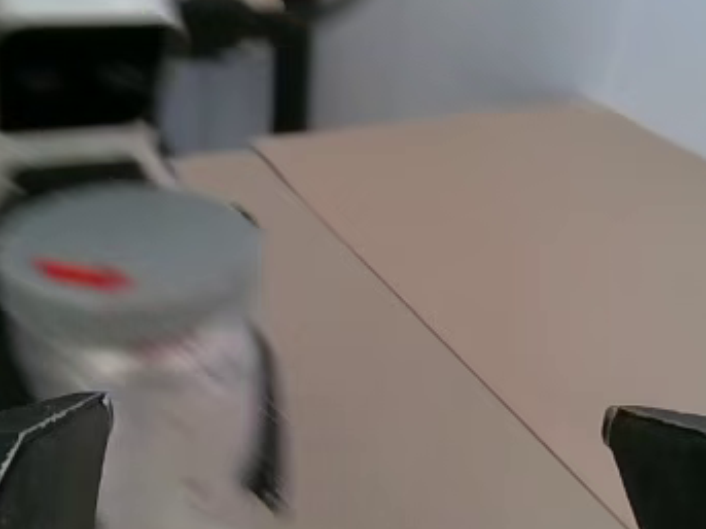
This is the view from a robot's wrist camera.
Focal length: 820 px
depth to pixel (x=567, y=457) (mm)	411
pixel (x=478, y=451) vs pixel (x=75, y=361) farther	pixel (x=478, y=451)
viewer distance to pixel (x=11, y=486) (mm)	68
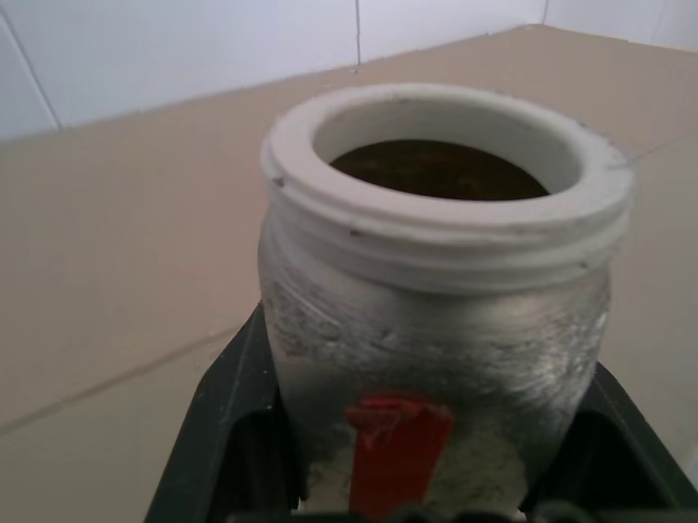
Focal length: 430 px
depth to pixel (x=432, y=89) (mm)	61
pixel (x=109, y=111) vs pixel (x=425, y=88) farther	pixel (x=109, y=111)
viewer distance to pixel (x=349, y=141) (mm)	61
